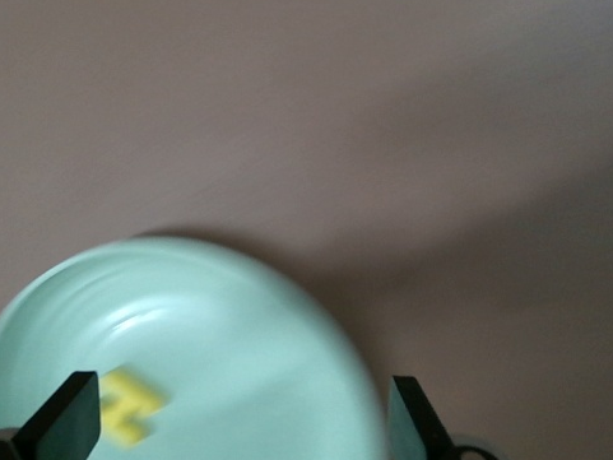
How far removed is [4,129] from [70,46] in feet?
0.19

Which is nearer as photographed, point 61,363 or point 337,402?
point 337,402

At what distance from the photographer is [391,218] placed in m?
0.23

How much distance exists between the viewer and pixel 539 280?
0.23 metres

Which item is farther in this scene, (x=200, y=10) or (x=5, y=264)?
(x=5, y=264)

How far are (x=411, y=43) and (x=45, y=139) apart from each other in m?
0.19

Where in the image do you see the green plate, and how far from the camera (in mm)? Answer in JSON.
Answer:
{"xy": [247, 412], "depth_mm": 243}

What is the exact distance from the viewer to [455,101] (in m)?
0.22

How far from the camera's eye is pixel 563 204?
221mm

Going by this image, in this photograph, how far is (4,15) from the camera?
0.784ft

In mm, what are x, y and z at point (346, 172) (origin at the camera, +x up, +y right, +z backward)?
(27, 18, -230)

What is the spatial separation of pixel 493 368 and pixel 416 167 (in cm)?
9.9

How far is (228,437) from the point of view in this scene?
24.6 centimetres

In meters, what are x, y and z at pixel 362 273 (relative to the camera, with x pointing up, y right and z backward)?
(-0.020, 0.026, -0.235)

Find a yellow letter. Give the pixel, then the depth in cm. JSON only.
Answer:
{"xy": [131, 403], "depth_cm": 24.8}

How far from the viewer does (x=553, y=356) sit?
0.23 meters

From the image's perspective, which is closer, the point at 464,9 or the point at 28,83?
the point at 464,9

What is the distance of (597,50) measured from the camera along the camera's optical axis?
0.692 feet

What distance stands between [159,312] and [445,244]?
0.14 metres
